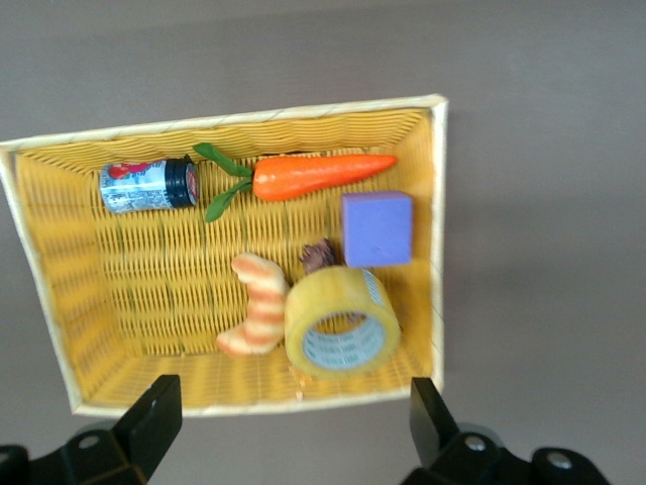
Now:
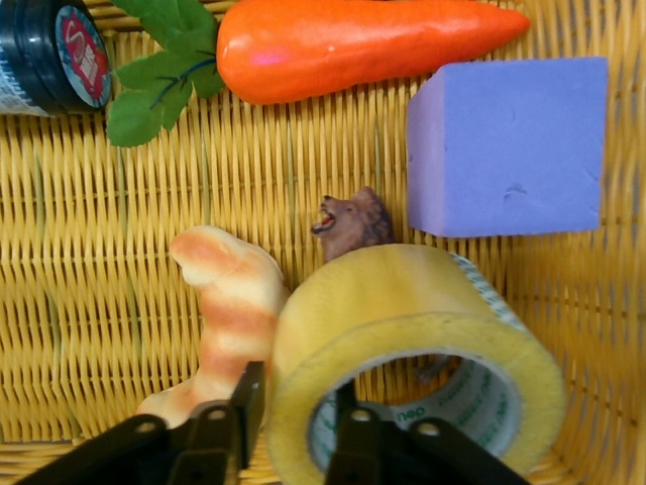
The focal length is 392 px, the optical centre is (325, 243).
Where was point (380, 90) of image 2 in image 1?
[328, 189]
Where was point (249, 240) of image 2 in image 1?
[266, 258]
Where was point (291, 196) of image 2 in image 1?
[286, 236]
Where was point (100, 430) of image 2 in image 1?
[194, 349]
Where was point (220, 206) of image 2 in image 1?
[252, 242]
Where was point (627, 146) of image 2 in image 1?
[425, 227]
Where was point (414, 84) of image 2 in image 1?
[344, 185]
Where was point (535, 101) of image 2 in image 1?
[383, 215]
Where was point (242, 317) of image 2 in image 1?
[266, 296]
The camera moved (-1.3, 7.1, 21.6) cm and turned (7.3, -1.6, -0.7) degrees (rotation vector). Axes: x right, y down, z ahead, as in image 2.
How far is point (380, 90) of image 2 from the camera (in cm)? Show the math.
In image 1: (328, 189)
Lens distortion: small
Without the rotation = (328, 189) rotated by (-7.3, 1.6, 0.7) degrees = (339, 239)
Parallax in y = 239 - 90 = 149 px
Pixels from centre = 239 - 243 = -4 px
Depth = (focal length * move down - pixels from centre * move ahead) / parallax = (392 * 7.1 - (-4) * 21.6) / 149 = (2783.2 - (-86.4)) / 149 = 2869.6 / 149 = 19.3 cm
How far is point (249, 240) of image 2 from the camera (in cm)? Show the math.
In image 1: (266, 258)
Lens distortion: small
Without the rotation = (266, 258) rotated by (-7.3, 1.6, 0.7) degrees = (276, 308)
Parallax in y = 308 - 240 = 68 px
Pixels from centre = 308 - 243 = 65 px
Depth = (focal length * move down - pixels from centre * move ahead) / parallax = (392 * 7.1 - 65 * 21.6) / 68 = (2783.2 - 1404) / 68 = 1379.2 / 68 = 20.3 cm
